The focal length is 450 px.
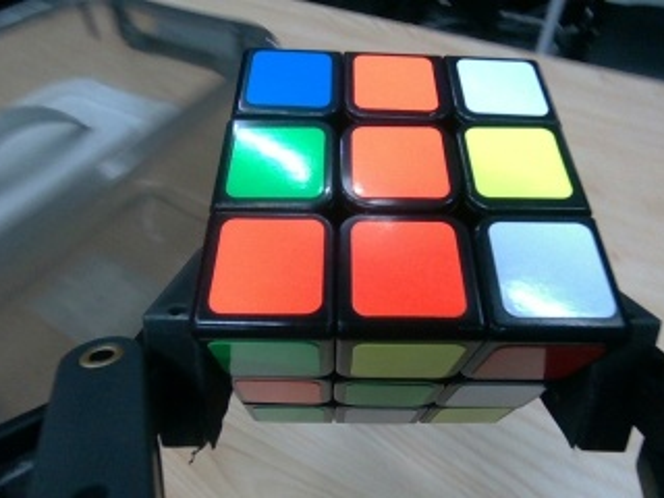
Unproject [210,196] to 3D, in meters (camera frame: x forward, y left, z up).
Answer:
(0.331, 0.089, 0.039)

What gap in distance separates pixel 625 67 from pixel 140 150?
0.887m

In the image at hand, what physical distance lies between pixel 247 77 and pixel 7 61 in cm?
55.8

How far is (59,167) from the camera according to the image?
358 millimetres

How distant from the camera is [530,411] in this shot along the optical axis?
218 millimetres

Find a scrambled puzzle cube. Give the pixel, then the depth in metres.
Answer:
(405, 235), 0.070 metres

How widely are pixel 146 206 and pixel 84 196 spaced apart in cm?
5.3

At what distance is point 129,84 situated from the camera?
17.56 inches

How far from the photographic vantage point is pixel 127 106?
418 millimetres

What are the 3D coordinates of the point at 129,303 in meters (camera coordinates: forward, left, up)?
(0.267, 0.120, -0.033)

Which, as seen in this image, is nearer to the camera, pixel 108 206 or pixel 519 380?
pixel 519 380

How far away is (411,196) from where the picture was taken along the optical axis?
74mm

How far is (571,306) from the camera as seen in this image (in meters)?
0.065

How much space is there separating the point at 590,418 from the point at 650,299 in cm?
23.4

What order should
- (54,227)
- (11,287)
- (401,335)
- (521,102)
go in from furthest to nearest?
(54,227)
(11,287)
(521,102)
(401,335)

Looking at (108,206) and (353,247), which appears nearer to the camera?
(353,247)

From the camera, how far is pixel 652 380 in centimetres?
6.9

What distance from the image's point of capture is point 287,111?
0.082 metres

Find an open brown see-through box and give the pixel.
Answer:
(25, 301)
